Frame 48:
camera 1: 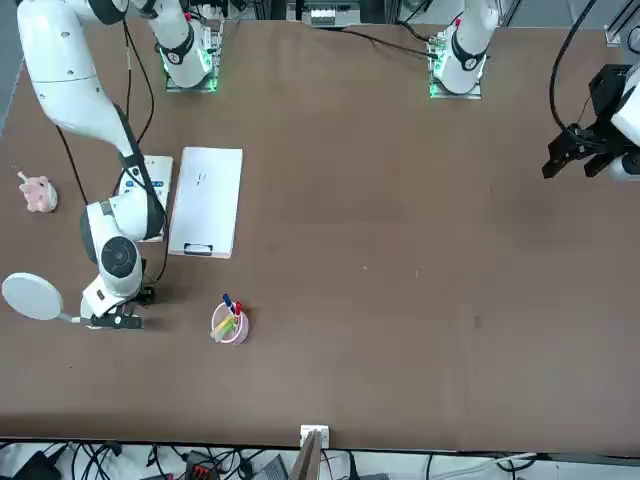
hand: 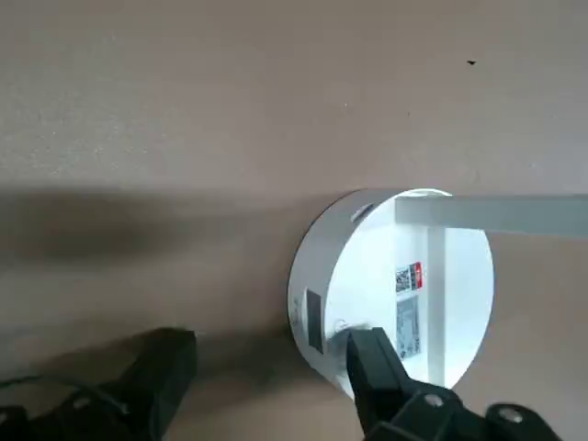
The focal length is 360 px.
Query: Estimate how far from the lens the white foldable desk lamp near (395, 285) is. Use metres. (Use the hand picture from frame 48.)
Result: Approximately 0.174 m.
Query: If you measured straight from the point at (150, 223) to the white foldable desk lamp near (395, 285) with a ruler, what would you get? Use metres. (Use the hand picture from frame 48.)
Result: Approximately 0.117 m.
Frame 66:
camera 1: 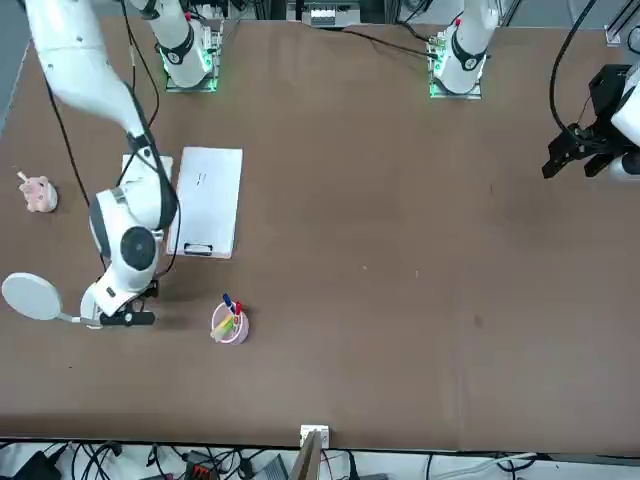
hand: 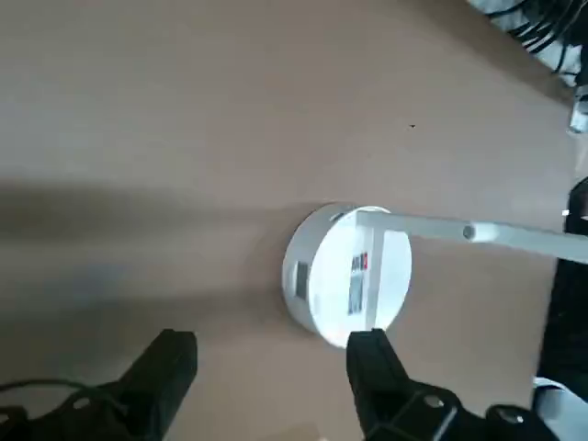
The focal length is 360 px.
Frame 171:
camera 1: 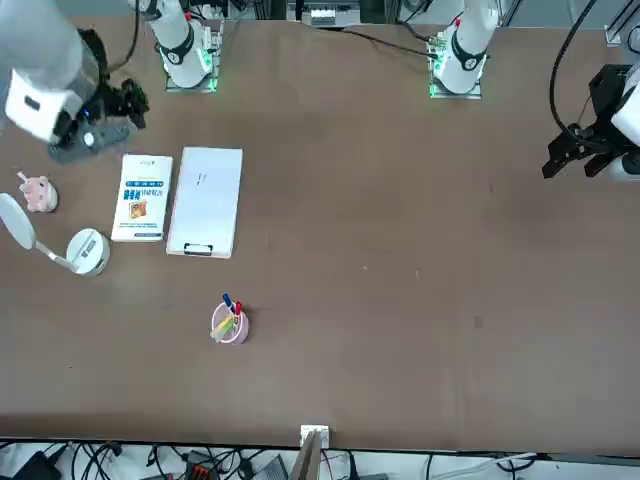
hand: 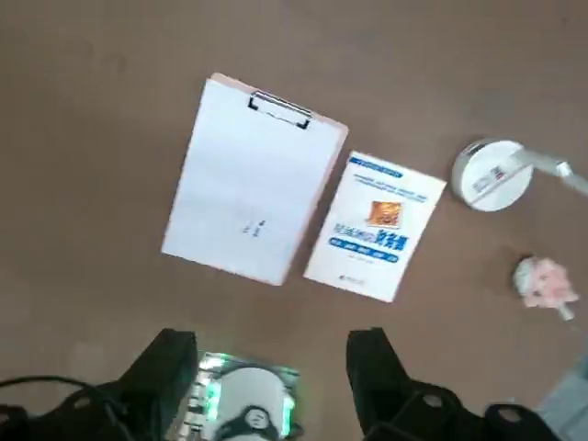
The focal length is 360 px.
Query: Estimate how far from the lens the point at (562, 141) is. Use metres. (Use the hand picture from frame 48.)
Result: Approximately 0.295 m.
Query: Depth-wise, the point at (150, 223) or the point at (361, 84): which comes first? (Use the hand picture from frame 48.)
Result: The point at (150, 223).
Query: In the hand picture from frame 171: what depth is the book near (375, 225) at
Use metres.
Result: Approximately 0.612 m.
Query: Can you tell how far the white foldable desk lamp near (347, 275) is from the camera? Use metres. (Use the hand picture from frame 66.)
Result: Approximately 0.279 m.
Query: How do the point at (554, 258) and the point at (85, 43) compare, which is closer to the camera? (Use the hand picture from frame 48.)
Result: The point at (85, 43).
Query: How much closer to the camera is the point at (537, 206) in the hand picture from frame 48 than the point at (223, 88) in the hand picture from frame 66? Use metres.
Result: 0.129 m.
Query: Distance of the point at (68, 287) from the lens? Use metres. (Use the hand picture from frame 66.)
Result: Approximately 0.201 m.
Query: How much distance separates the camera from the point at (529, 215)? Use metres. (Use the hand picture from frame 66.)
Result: Approximately 0.532 m.
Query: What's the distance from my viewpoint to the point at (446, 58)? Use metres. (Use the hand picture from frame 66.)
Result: Approximately 0.373 m.
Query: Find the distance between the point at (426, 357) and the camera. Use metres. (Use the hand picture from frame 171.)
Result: Approximately 0.746 m.
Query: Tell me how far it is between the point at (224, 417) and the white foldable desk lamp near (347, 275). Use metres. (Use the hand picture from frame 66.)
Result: Approximately 0.145 m.
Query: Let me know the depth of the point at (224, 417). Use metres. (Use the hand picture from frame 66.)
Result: Approximately 0.271 m.
